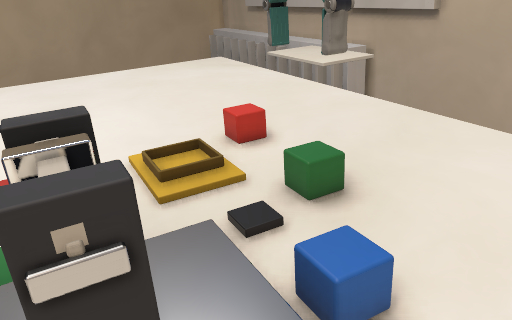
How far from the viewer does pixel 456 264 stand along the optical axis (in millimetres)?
404

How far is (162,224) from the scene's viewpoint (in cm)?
50.9

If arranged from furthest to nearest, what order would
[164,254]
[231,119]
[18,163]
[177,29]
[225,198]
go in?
[177,29] > [231,119] > [225,198] > [164,254] > [18,163]

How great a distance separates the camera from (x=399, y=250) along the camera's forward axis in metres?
0.430

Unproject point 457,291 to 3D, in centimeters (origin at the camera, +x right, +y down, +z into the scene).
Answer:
(17.8, 11.6, 37.0)

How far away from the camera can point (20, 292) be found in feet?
0.625

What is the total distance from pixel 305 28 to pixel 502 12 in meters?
1.292

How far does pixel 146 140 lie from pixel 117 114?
0.762 feet

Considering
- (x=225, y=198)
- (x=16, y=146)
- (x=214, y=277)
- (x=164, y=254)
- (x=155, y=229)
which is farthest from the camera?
(x=225, y=198)

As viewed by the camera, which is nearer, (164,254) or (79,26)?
(164,254)

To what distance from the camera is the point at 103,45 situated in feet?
10.829

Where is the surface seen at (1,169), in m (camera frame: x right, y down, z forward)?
(-0.431, 0.016, 0.710)

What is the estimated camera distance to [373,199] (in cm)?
53.3

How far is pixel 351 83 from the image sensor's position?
219.6 centimetres

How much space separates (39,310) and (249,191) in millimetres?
390

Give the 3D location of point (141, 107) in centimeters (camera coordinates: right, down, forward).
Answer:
(-28.3, -13.0, 103.6)

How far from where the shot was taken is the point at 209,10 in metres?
3.613

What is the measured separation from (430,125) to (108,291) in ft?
2.313

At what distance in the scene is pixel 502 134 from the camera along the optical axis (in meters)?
0.713

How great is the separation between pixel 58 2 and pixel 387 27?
2.372 meters

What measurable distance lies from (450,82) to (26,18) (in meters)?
2.837

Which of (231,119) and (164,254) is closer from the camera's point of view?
(164,254)

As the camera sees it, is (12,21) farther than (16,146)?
Yes
